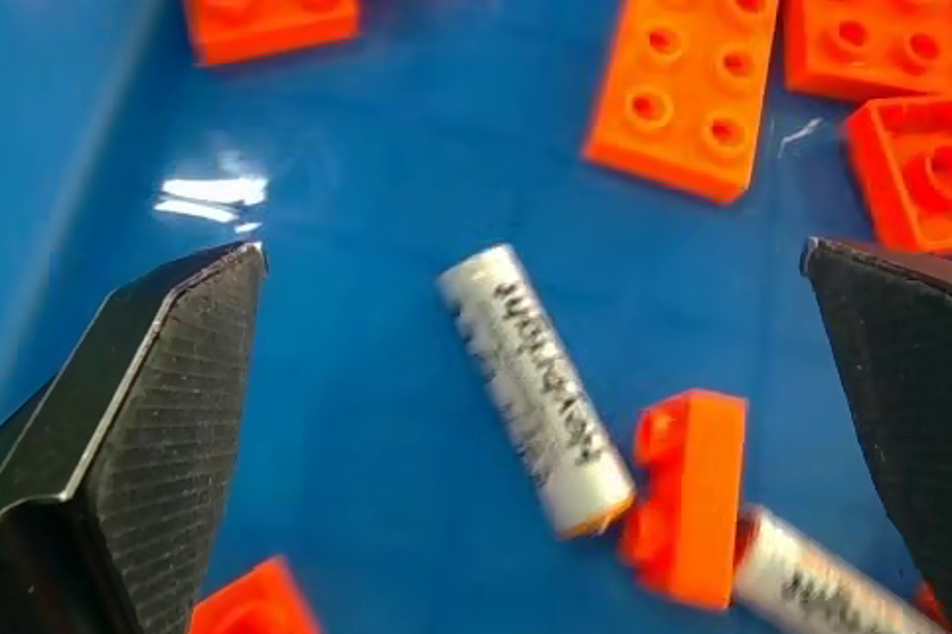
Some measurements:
Work out how long the small orange brick is.
31 mm
For a two-finger grasp, how wide is the small orange brick?
14 mm
Guess how far the small orange brick is from the lens.
119 mm
